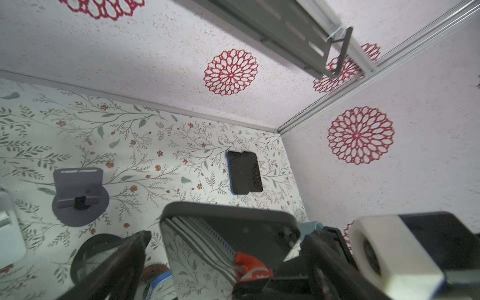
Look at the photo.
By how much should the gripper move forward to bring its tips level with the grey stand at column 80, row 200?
about 0.156 m
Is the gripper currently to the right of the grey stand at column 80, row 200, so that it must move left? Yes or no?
yes
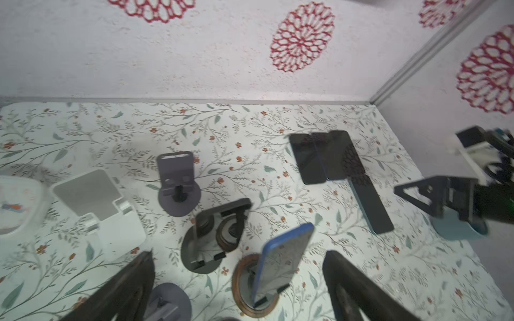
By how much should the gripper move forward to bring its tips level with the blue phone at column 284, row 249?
about 0.069 m
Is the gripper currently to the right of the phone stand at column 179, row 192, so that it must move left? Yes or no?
yes
